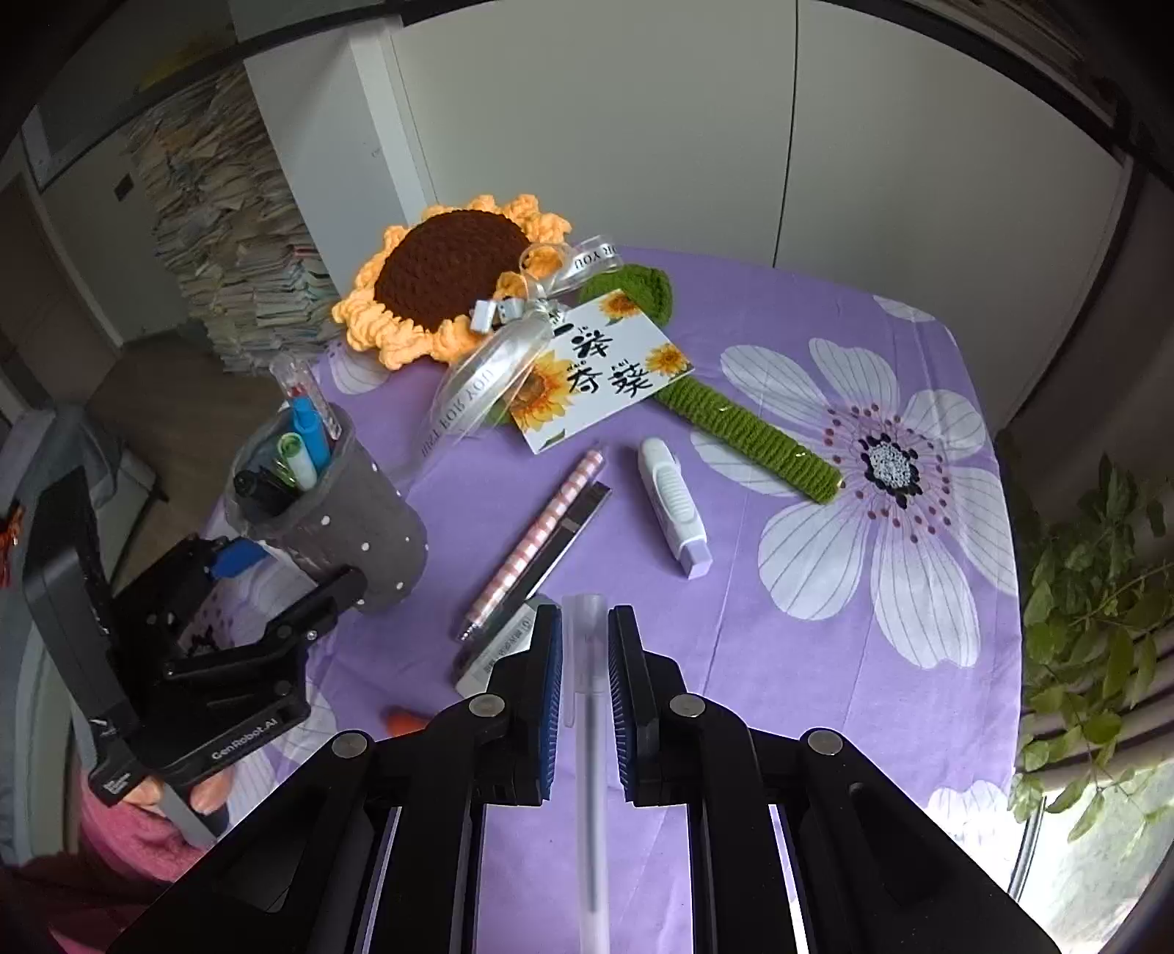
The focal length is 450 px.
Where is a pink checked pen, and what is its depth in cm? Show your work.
Location: (585, 472)
Edge pixels: (458, 640), (600, 451)
Apparent size = √((600 − 458)² + (640 − 451)²) = 236 px
Physical size ≈ 12.9 cm
Depth = focal length × physical size / apparent size = 450 × 12.9 / 236 = 24.6 cm
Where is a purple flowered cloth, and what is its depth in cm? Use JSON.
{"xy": [866, 614], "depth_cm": 20.0}
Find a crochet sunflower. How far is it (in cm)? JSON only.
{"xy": [413, 296], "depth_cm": 29.2}
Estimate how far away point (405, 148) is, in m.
0.485
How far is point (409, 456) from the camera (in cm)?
27.9
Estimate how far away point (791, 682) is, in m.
0.188
